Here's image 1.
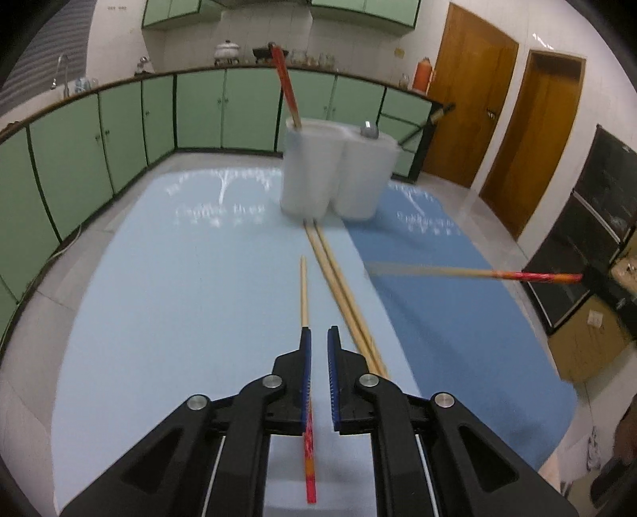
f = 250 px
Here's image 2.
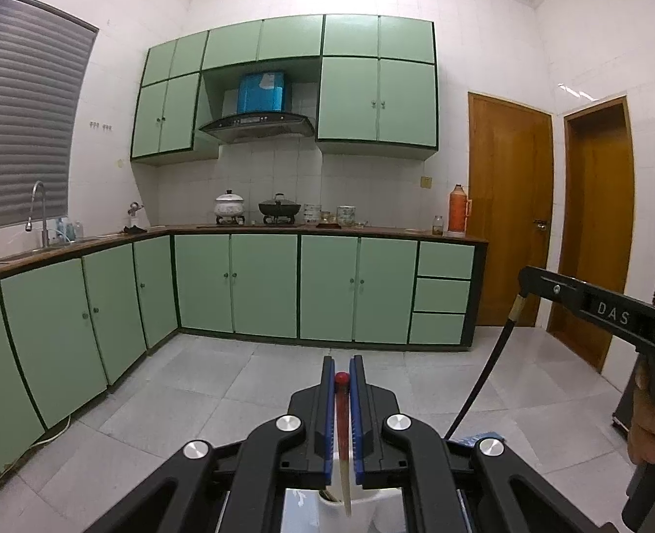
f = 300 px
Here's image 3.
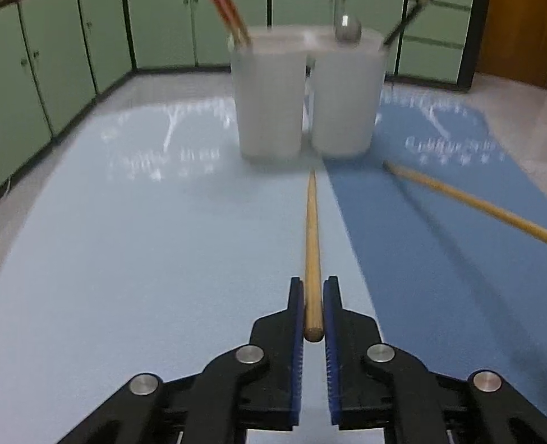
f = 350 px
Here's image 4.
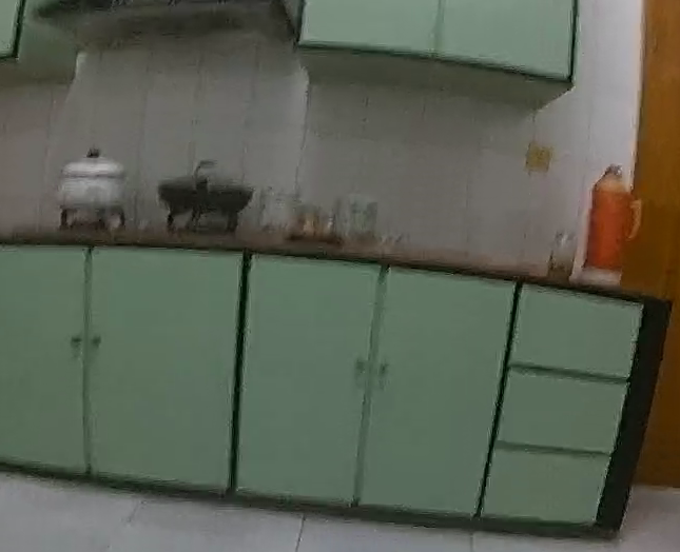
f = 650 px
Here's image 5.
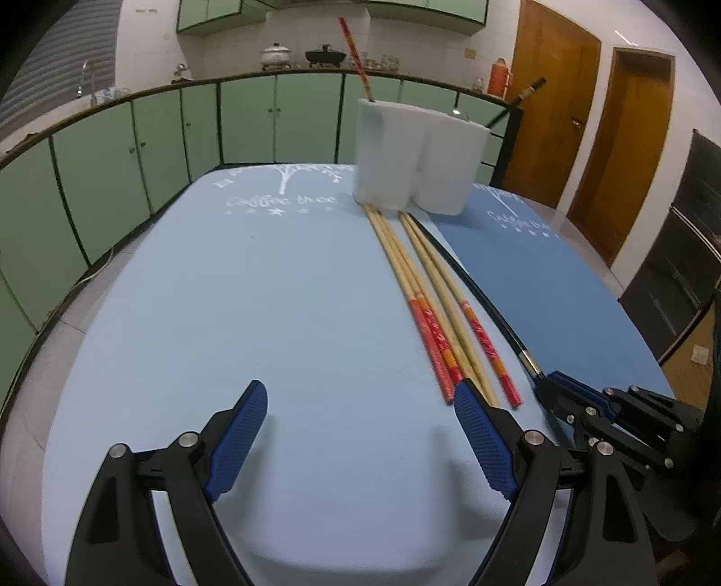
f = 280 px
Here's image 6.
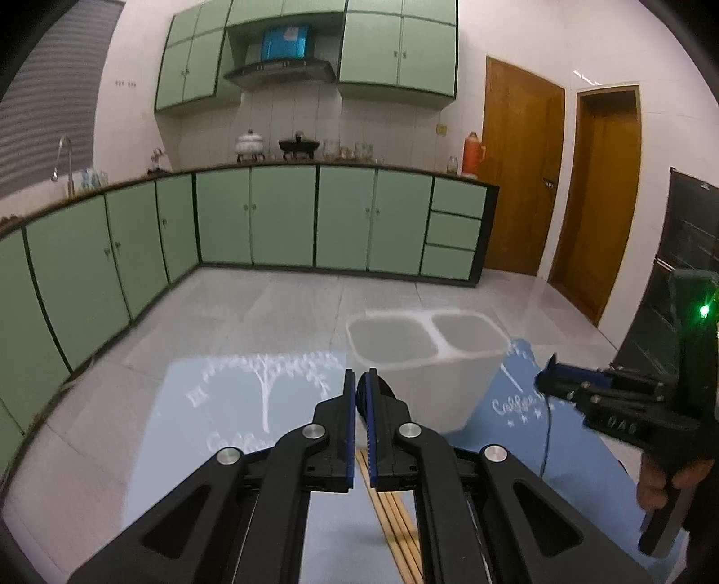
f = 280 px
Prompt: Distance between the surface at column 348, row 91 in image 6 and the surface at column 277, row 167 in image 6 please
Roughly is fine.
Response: About 79 cm

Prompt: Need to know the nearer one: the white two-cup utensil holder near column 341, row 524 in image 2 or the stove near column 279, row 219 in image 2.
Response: The white two-cup utensil holder

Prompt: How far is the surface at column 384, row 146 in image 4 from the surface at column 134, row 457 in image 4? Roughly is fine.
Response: About 131 cm

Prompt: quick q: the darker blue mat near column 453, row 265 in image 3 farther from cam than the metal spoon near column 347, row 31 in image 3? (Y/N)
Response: N

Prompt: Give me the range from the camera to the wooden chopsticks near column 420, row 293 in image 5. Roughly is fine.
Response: About 20 cm

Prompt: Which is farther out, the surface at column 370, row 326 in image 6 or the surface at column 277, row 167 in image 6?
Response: The surface at column 277, row 167 in image 6

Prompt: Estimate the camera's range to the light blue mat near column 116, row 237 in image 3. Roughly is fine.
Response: About 28 cm

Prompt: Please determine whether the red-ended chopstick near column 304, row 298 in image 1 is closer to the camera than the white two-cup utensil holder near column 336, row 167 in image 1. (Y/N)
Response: Y

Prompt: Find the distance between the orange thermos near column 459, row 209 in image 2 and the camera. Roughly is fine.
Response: About 183 cm

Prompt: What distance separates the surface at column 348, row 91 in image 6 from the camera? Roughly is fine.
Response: About 154 cm

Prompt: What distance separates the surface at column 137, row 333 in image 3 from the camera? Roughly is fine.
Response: About 22 cm

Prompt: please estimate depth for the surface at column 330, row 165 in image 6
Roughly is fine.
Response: About 155 cm

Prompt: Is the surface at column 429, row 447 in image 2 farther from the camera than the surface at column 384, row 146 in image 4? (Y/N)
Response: N

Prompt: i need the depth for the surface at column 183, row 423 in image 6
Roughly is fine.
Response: About 24 cm

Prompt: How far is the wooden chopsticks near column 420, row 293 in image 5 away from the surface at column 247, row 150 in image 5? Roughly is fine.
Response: About 210 cm

